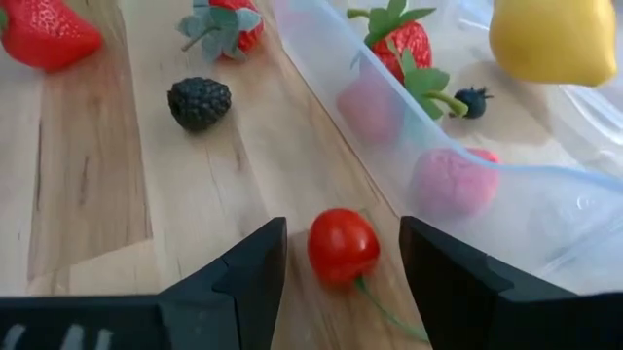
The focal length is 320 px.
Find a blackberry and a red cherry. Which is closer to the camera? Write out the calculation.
Blackberry: at (200, 102), depth ≈ 13.6 cm
Red cherry: at (342, 246), depth ≈ 10.1 cm
Comparison: 10.1 < 13.6
Closer: red cherry
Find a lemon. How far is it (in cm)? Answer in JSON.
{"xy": [551, 36], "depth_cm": 13.1}
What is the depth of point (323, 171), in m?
0.138
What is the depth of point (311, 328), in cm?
10.5
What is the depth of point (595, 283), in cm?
11.1
